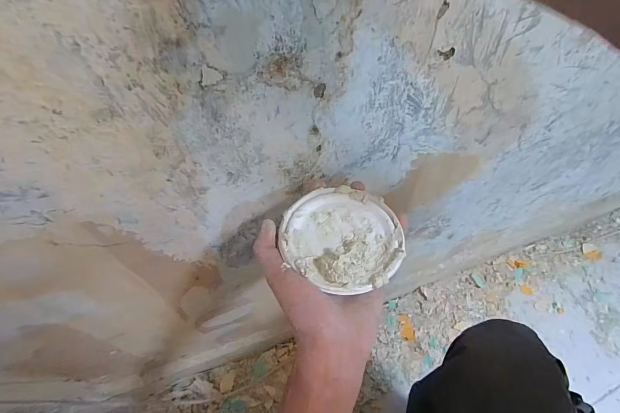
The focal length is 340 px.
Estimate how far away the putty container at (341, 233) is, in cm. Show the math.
Edges: (277, 240), (405, 240)
True size ≈ 11.2 cm
Size in the image = 405 - 277 = 128 px
Distance from the camera = focal length × true size / size in the image = 340 × 11.2 / 128 = 29.7 cm
